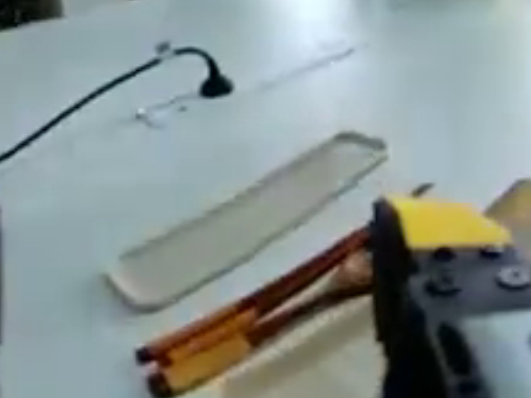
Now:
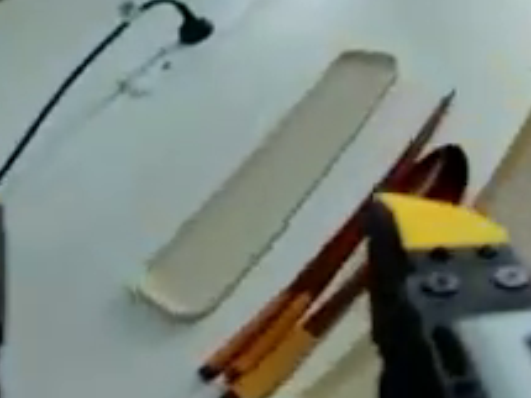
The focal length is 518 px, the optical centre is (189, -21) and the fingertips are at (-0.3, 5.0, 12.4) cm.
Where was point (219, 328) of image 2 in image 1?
[165, 322]
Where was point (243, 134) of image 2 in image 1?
[235, 176]
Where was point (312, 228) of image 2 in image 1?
[275, 260]
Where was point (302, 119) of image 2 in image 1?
[291, 176]
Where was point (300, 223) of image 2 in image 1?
[266, 254]
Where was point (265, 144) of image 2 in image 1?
[254, 187]
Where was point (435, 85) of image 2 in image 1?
[417, 176]
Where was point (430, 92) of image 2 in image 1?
[411, 180]
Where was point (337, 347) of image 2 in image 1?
[270, 355]
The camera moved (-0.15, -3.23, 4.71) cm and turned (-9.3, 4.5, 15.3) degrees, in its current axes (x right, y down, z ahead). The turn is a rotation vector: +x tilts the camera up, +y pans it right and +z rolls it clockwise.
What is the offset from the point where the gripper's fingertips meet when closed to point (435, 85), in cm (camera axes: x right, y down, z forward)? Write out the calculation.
Same point in image 1: (417, 176)
Lens distortion: too large to triangulate
Estimated depth ~ 32.6 cm
Right of the camera ~ 17.1 cm
Down from the camera ~ 7.4 cm
From the fingertips = (right, down, depth) - fingertips = (17.1, 7.4, 32.6) - (-0.3, 5.0, 12.4) = (17.4, 2.4, 20.2) cm
Would closing now pinch that exact spot? no
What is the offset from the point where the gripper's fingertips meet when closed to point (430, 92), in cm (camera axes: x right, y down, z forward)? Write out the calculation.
Same point in image 1: (411, 180)
Lens distortion: too large to triangulate
Estimated depth ~ 32.3 cm
Right of the camera ~ 16.6 cm
Down from the camera ~ 7.8 cm
From the fingertips = (right, down, depth) - fingertips = (16.6, 7.8, 32.3) - (-0.3, 5.0, 12.4) = (16.9, 2.8, 19.9) cm
Would closing now pinch that exact spot? no
